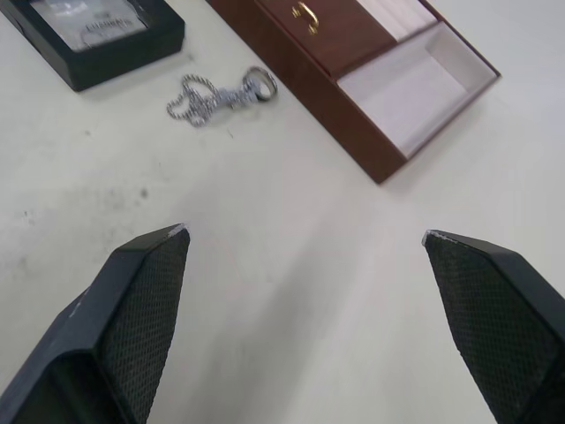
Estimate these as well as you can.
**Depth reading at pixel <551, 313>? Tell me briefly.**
Its depth is about 61 millimetres.

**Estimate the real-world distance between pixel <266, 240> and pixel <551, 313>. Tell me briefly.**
About 118 millimetres, straight-line.

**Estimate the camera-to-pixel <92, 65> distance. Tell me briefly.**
Roughly 160 millimetres from the viewpoint.

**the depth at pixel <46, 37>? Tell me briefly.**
I'd estimate 156 millimetres.

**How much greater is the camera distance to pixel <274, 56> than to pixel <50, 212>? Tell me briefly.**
74 millimetres, approximately.

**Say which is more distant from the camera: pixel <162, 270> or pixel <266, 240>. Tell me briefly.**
Pixel <266, 240> is farther.

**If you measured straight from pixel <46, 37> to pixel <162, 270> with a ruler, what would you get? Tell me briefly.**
Straight line: 144 millimetres.

